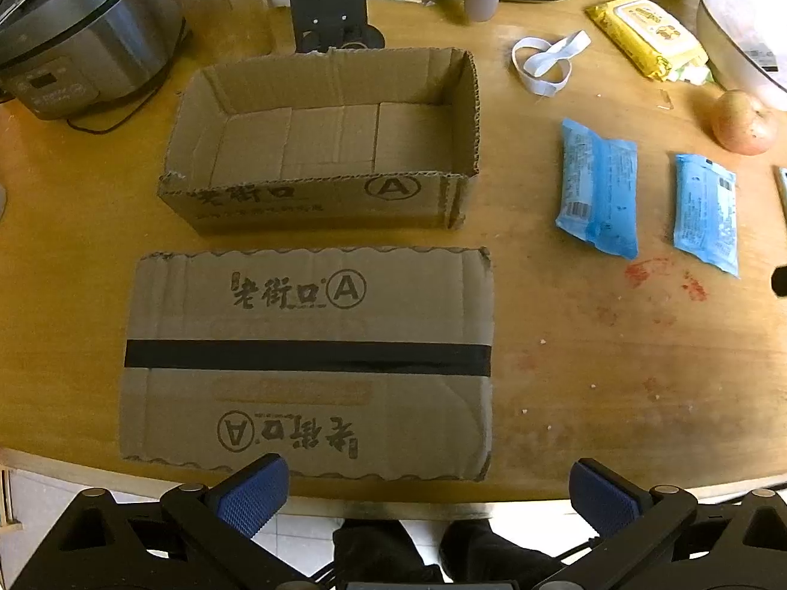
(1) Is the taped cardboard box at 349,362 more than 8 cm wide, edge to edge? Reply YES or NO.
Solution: YES.
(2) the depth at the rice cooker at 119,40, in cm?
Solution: 24.9 cm.
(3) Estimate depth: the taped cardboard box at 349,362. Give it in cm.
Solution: 23.6 cm.
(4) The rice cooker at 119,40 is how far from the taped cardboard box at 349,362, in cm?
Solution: 37.2 cm.
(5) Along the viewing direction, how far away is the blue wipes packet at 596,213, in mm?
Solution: 324 mm.
